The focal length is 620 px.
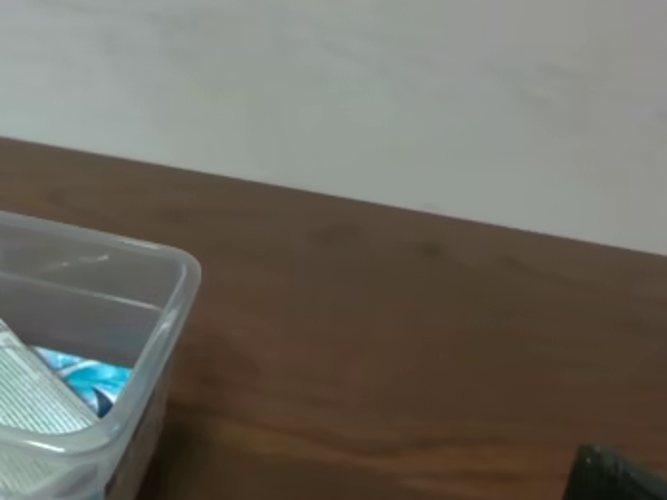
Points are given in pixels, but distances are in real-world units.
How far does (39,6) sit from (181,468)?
45.9 centimetres

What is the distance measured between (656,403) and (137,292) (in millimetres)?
343

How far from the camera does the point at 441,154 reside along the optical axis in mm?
602

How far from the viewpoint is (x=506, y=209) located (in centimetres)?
62.7

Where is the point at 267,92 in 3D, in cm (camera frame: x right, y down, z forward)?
(-6.3, -14.6, 57.9)

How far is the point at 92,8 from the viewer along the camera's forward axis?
54.6cm

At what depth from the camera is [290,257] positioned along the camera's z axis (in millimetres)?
502

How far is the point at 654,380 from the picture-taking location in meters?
0.453

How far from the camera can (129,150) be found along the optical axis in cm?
60.8

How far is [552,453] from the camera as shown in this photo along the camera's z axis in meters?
0.366

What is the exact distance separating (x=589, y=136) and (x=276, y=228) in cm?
29.4

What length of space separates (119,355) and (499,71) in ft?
1.376

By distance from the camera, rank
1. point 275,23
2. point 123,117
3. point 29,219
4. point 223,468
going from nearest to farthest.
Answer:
point 29,219 < point 223,468 < point 275,23 < point 123,117

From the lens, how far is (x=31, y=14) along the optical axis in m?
0.550

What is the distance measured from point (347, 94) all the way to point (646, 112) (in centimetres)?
26.1

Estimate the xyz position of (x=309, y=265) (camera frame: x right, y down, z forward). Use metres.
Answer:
(-0.020, 0.012, 0.499)

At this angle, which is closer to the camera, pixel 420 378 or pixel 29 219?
pixel 29 219

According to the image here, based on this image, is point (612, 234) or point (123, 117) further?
point (612, 234)

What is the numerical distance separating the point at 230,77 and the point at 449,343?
1.030ft

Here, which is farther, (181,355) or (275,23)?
(275,23)

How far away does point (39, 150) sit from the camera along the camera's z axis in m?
0.593

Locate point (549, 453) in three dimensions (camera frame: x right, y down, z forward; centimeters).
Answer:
(12.0, 11.5, 36.5)

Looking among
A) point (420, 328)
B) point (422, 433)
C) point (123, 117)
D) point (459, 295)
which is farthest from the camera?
point (123, 117)
